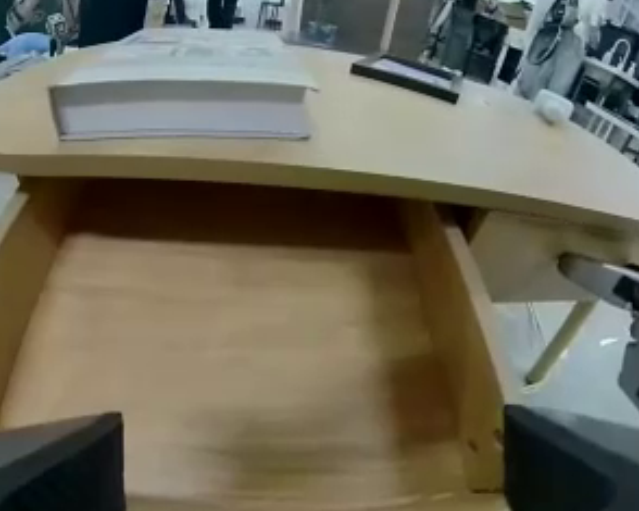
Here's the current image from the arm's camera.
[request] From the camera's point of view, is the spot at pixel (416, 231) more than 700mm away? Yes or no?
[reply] No
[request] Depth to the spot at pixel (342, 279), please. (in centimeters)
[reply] 27.8cm
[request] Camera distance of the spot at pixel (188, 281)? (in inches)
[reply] 9.8in
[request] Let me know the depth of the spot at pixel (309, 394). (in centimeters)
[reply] 21.2cm
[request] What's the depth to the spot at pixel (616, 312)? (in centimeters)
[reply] 85.5cm
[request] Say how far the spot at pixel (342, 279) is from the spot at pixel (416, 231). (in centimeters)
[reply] 8.3cm
